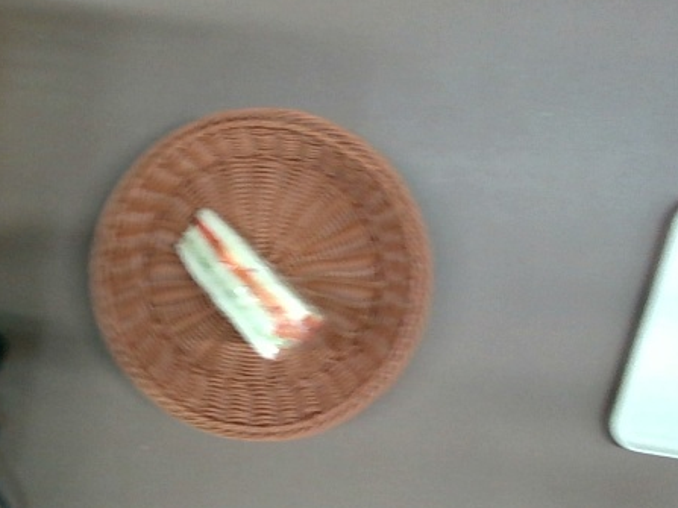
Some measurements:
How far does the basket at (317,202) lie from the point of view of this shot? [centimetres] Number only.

54.1

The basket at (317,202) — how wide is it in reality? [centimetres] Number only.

29.8

